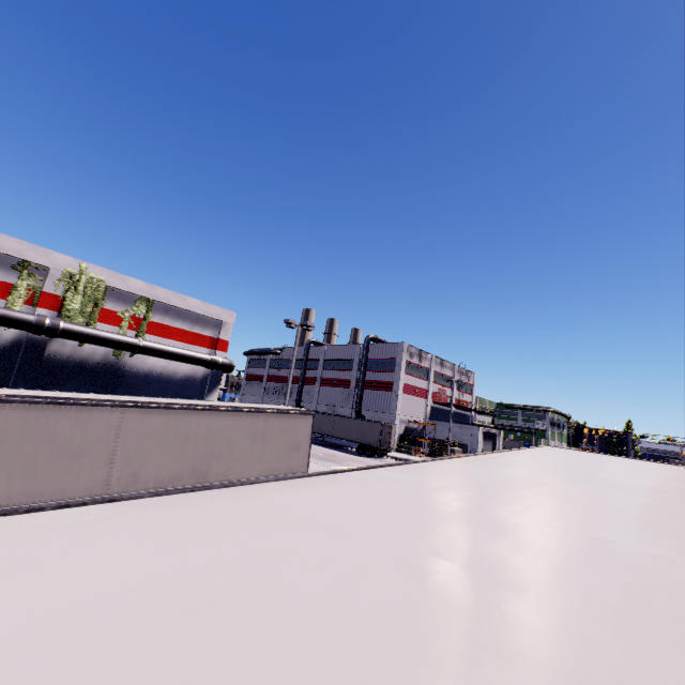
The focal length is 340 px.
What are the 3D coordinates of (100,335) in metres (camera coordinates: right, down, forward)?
(-14.65, -0.42, 20.70)

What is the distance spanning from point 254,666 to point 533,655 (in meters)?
0.91

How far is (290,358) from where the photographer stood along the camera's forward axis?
215 ft

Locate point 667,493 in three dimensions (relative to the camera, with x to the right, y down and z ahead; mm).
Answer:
(3960, 1846, 4176)

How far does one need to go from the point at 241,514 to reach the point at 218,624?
1028 millimetres

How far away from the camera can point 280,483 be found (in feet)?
9.61

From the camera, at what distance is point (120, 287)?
22625 mm

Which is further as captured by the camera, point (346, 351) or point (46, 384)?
point (346, 351)

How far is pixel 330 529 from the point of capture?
6.67ft

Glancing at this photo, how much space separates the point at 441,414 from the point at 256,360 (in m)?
39.9

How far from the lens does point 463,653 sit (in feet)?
3.66

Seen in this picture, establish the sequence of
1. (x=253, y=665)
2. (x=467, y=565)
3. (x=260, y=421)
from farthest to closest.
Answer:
(x=260, y=421)
(x=467, y=565)
(x=253, y=665)

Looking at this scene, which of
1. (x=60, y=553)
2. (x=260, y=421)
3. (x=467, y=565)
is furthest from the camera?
(x=260, y=421)

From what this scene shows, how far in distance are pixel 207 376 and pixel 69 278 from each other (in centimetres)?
1072

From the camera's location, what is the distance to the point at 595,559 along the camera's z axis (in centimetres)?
198

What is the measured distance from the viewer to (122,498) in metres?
2.15

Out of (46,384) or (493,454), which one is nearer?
(493,454)

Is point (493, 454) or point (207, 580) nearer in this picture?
point (207, 580)

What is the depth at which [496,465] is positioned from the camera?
5.10m

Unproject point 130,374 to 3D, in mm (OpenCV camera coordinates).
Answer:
(-14306, 2126, 23062)

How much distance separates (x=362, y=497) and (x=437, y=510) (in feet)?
1.91

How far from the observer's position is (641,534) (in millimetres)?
2516

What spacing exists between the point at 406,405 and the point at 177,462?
131ft
